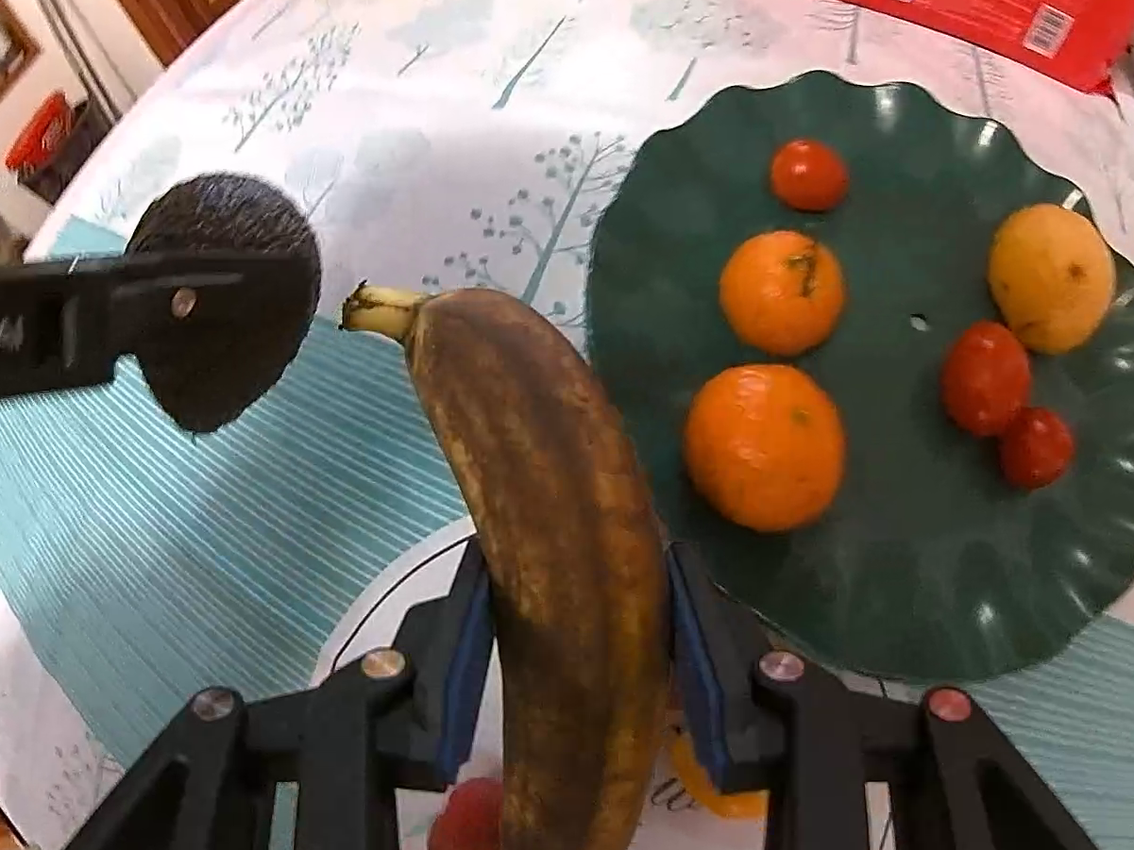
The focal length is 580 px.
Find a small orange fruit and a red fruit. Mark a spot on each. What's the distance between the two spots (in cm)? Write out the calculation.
Small orange fruit: pixel (764, 439), depth ≈ 14.1 cm
Red fruit: pixel (1037, 447), depth ≈ 14.4 cm
Offset across the image ≈ 10.2 cm
Depth offset = 14.4 − 14.1 = 0.3 cm
Distance = √(offset across the image² + depth offset²) = √(10.2² + 0.3²) = 10.2 cm
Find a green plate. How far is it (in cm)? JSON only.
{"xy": [937, 571], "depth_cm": 15.3}
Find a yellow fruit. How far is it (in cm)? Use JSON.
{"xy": [1052, 276], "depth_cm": 14.6}
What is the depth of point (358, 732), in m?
0.063
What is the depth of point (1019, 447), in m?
0.149
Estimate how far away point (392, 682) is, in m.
0.074
